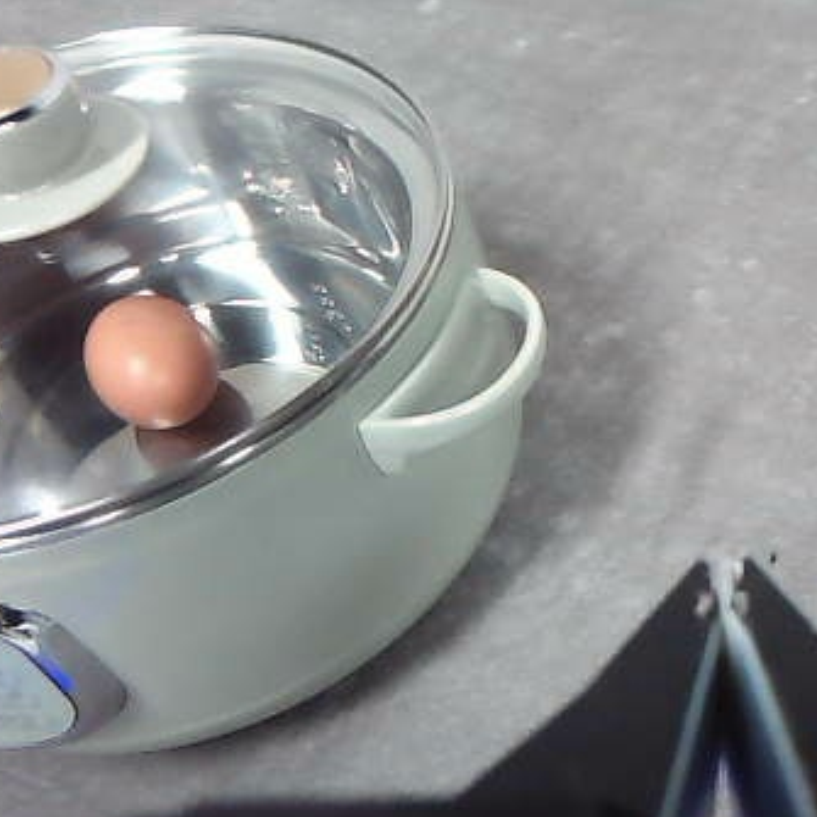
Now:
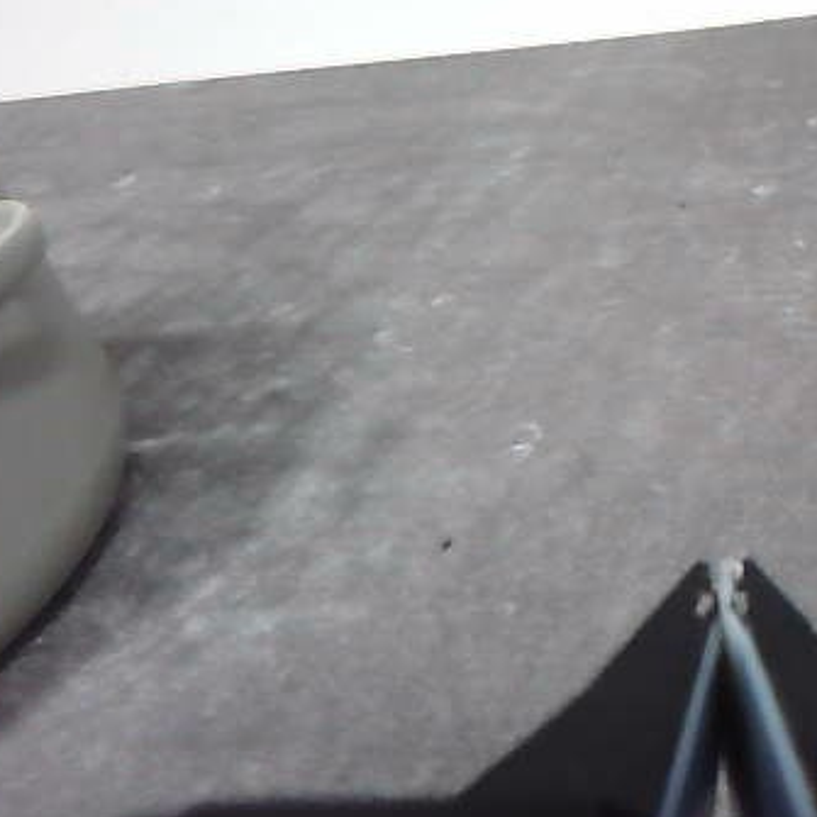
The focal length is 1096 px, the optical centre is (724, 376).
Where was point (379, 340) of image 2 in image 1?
[698, 301]
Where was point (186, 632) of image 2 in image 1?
[575, 590]
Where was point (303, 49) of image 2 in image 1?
out of view
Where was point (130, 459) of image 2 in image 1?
hidden
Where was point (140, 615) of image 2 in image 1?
[534, 562]
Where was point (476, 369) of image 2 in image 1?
[787, 363]
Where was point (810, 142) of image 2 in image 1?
out of view
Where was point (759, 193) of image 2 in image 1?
out of view
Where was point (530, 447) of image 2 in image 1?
out of view
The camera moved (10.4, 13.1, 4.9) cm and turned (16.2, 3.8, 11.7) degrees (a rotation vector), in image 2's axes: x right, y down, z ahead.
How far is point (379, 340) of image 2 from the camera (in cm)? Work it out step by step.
In image 1: (698, 301)
Lens distortion: small
With the camera's turn undone = (698, 301) rotated by (-16.2, -3.8, -11.7) degrees = (641, 628)
Parallax in y = 628 − 340 = 288 px
Pixels from centre = 628 − 376 = 252 px
Depth = (focal length × move down − pixels from centre × move ahead) / parallax = (1096 × 13.1 − 252 × 4.9) / 288 = (14357.6 − 1234.8) / 288 = 13122.8 / 288 = 45.6 cm
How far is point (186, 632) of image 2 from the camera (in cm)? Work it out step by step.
In image 1: (575, 590)
Lens distortion: small
With the camera's turn undone = (575, 590) rotated by (-16.2, -3.8, -11.7) degrees = (566, 981)
Parallax in x = 566 − 186 = 380 px
Pixels from centre = 566 − 724 = -158 px
Depth = (focal length × move right − pixels from centre × move ahead) / parallax = (1096 × 10.4 − (-158) × 4.9) / 380 = (11398.4 − (-774.2)) / 380 = 12172.6 / 380 = 32.0 cm
